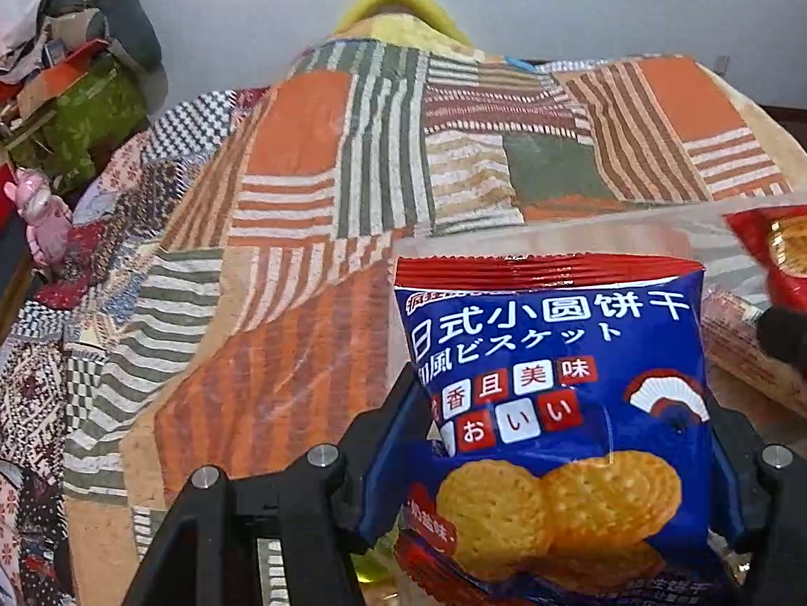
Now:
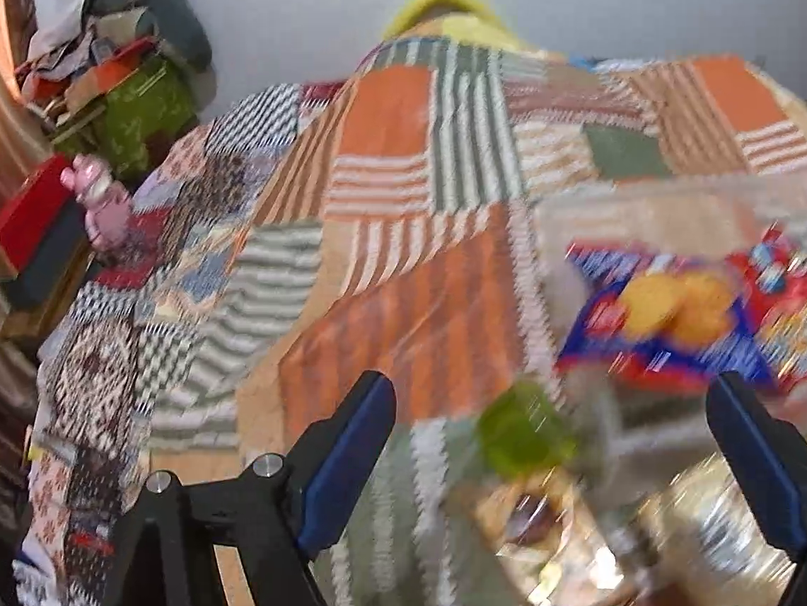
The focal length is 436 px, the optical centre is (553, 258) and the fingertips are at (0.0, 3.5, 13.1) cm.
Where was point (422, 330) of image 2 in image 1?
[286, 387]
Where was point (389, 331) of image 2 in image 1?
[254, 387]
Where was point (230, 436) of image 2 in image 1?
[118, 489]
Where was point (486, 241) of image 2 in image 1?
[377, 274]
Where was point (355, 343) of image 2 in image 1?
[224, 398]
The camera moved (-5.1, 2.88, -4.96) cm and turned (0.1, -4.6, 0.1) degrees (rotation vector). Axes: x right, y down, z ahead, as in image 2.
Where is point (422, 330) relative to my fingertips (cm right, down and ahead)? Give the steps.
Match in image 1: (286, 387)
Lens distortion: too large to triangulate
Depth by eye ≈ 26.2 cm
Right of the camera ≈ -8.2 cm
Down from the camera ≈ 4.5 cm
Offset = (right, down, depth) - fingertips = (-8.2, 4.5, 26.2) - (0.0, 3.5, 13.1) = (-8.2, 1.0, 13.1) cm
Between the fingers? no
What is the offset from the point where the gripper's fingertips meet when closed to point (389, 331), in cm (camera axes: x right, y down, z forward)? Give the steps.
Match in image 1: (254, 387)
Lens distortion: too large to triangulate
Depth by eye ≈ 26.2 cm
Right of the camera ≈ -10.5 cm
Down from the camera ≈ 4.7 cm
Offset = (right, down, depth) - fingertips = (-10.5, 4.7, 26.2) - (0.0, 3.5, 13.1) = (-10.5, 1.2, 13.1) cm
Between the fingers? no
